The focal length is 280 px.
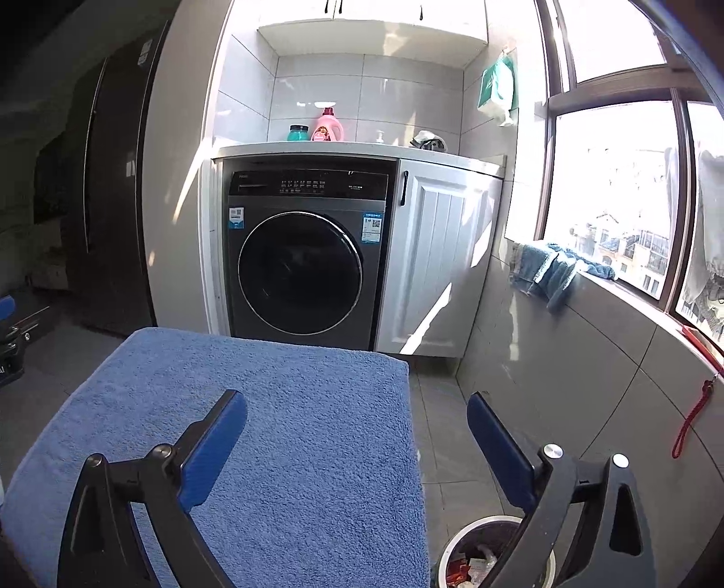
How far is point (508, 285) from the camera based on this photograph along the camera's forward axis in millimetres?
853

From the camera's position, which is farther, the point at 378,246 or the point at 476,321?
the point at 476,321

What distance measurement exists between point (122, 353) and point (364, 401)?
505 millimetres

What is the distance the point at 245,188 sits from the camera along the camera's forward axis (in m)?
0.90

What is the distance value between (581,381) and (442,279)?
0.68 metres

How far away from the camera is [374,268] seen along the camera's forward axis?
100.9 cm

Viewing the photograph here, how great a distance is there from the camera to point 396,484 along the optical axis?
283mm

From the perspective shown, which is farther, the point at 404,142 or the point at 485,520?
the point at 404,142

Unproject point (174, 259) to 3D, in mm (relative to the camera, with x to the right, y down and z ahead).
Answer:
(-744, -228, 943)

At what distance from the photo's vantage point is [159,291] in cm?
100.9

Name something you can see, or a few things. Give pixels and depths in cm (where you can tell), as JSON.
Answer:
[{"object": "round white-rimmed bin", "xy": [457, 550]}, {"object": "blue terry-towel-covered table", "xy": [294, 407], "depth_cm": 38.9}]

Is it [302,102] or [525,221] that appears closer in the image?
[525,221]

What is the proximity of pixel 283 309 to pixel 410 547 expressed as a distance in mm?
966

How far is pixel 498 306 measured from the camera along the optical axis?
0.92 meters

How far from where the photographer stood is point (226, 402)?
0.10m

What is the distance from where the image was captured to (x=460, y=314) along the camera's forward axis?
1112 mm

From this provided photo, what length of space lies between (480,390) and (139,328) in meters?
1.67

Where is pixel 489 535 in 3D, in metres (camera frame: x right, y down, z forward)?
(0.279, 0.467, 0.400)
